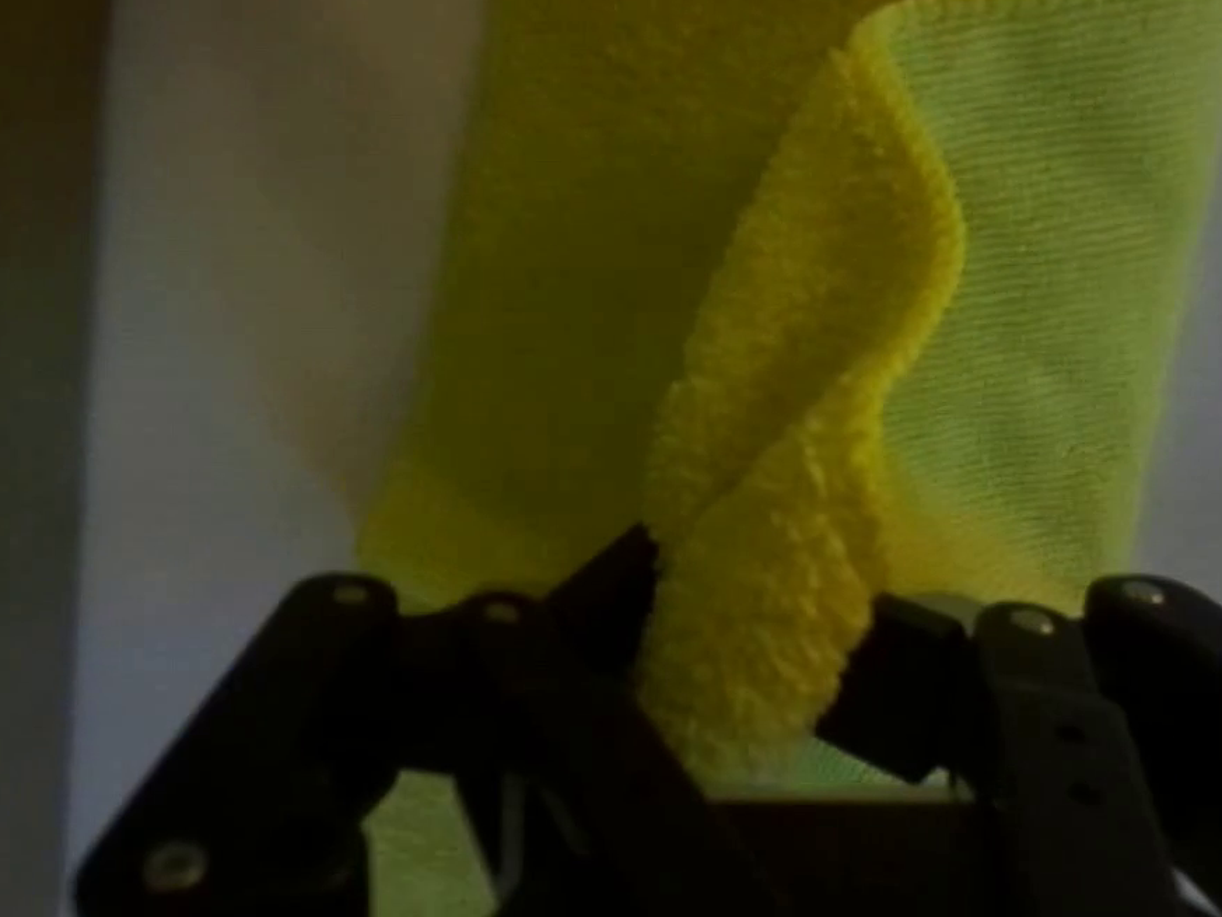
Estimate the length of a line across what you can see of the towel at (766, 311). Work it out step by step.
True span ≈ 13.0 cm
Endpoints: (447, 239), (1158, 400)
Apparent span = √((1158 - 447)² + (400 - 239)²) = 729 px
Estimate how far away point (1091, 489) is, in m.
0.163
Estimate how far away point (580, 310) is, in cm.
19.5
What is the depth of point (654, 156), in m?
0.177
